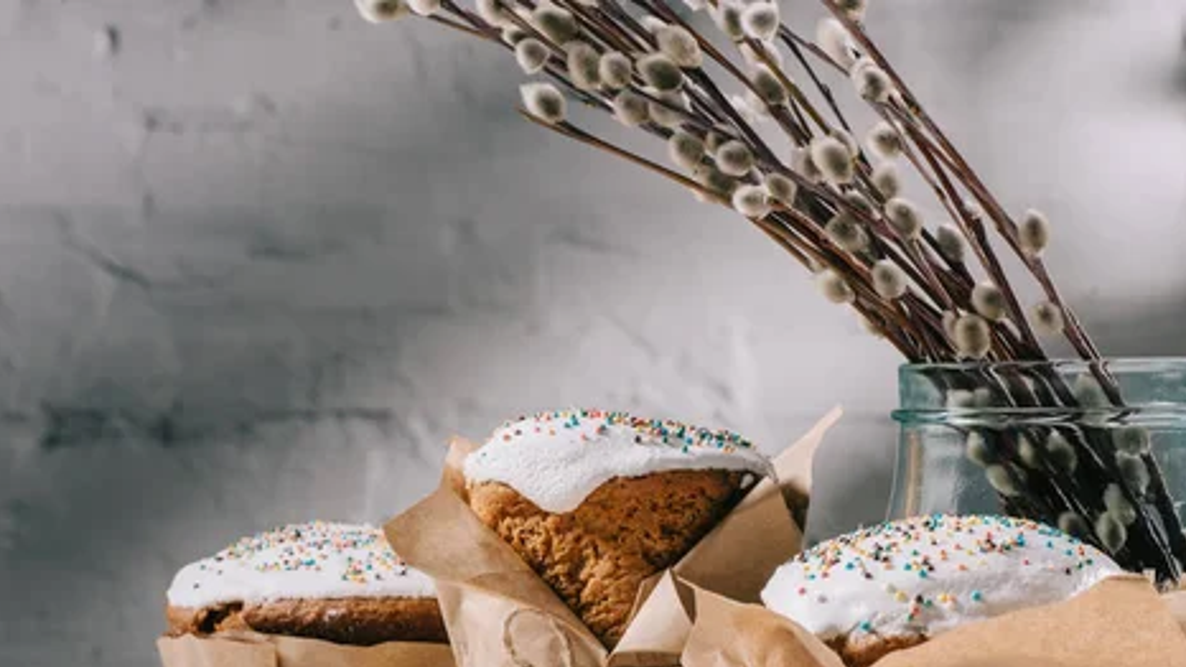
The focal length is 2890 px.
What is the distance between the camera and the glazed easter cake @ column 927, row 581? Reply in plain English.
895 mm.
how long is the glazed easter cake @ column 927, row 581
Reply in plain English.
My estimate is 106 mm.
